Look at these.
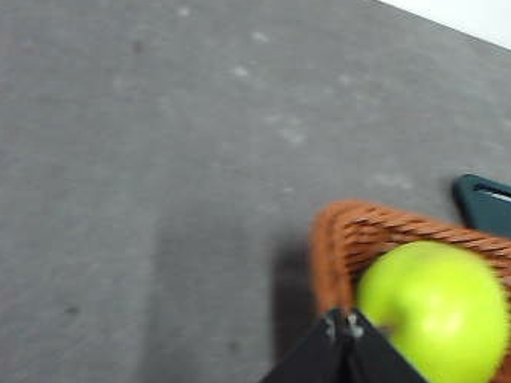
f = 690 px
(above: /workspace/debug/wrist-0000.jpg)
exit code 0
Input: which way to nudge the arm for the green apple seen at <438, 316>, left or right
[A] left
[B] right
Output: B
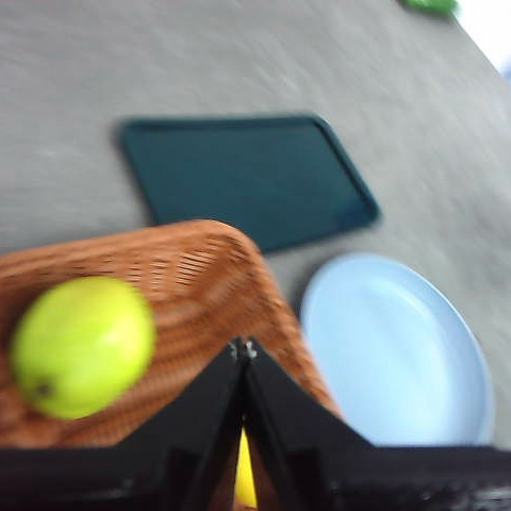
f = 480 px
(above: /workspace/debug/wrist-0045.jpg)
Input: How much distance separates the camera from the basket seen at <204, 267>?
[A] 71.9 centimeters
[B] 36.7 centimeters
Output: B
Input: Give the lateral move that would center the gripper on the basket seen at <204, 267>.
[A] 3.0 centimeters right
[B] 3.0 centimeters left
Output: B
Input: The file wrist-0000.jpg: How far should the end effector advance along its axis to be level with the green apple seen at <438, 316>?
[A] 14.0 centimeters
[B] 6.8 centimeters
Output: A
